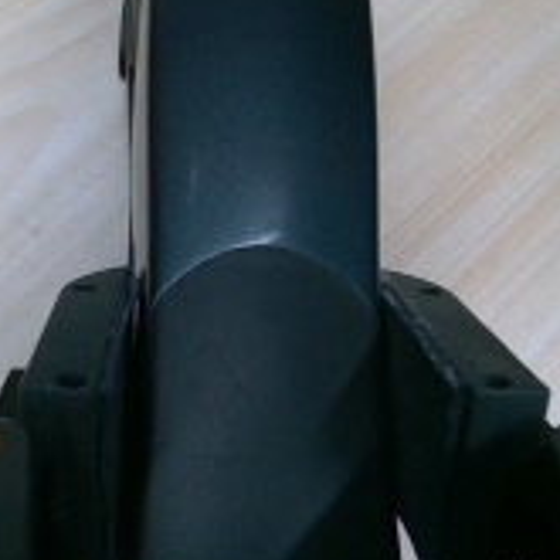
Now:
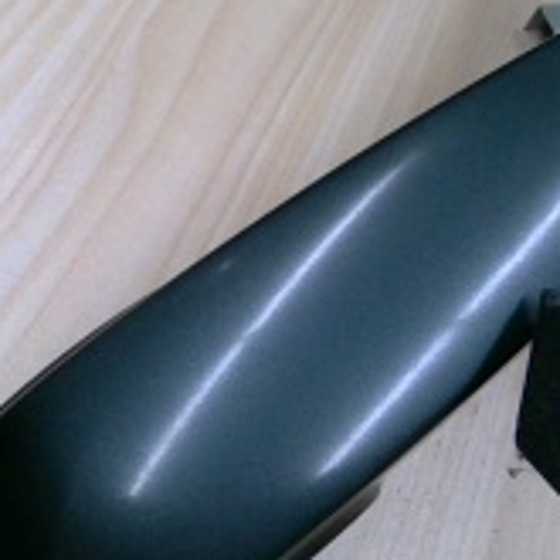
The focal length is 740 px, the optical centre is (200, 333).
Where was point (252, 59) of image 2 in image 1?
out of view
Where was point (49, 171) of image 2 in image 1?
out of view
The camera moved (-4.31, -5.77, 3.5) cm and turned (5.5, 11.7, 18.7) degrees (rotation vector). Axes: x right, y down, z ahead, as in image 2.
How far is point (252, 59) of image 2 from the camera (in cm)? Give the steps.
Same point in image 1: out of view, so can't triangulate
Estimated depth ≈ 21.9 cm
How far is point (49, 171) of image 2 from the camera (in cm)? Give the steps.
Same point in image 1: out of view, so can't triangulate
Estimated depth ≈ 18.9 cm
